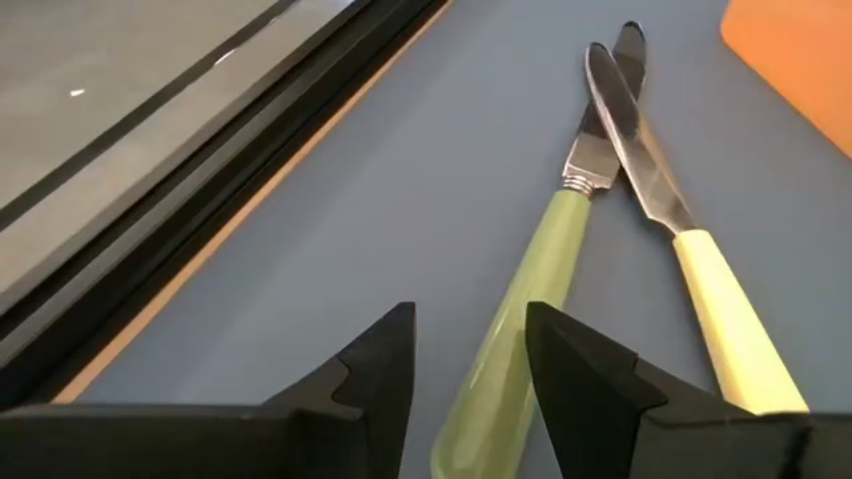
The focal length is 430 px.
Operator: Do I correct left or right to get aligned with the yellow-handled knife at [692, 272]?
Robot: Confirmed: right.
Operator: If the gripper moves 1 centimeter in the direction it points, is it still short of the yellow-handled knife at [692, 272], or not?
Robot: yes
